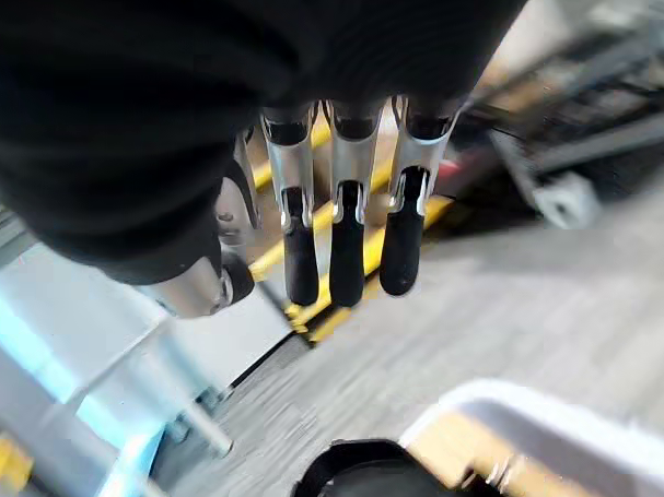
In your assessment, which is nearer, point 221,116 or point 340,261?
point 221,116

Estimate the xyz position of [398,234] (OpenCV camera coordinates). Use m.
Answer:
(0.026, -0.006, 0.130)

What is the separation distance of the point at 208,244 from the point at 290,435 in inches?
56.76

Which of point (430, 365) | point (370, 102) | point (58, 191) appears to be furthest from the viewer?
point (430, 365)

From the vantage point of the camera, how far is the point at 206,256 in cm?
8.4

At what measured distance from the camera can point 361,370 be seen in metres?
1.349

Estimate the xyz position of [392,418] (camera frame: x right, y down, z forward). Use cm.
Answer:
(18.2, 51.8, 99.0)

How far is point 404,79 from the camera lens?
73 mm

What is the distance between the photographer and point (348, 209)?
128mm

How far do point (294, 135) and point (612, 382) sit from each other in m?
0.860

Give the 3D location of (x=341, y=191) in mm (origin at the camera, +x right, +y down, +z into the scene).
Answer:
(4, -22, 129)

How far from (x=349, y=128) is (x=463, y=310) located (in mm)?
1248

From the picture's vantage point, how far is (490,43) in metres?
0.072

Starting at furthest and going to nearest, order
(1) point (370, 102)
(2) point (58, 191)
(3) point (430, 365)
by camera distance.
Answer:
(3) point (430, 365) → (1) point (370, 102) → (2) point (58, 191)

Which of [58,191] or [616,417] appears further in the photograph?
[616,417]

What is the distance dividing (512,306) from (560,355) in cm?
27.2

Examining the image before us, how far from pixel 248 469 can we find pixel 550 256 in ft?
4.599

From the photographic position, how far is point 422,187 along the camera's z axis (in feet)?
0.395

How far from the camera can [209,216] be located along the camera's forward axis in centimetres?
7.7

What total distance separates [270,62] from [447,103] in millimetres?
49

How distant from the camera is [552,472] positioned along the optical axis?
0.244m

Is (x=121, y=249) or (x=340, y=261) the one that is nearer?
(x=121, y=249)

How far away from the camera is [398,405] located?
40.27 inches
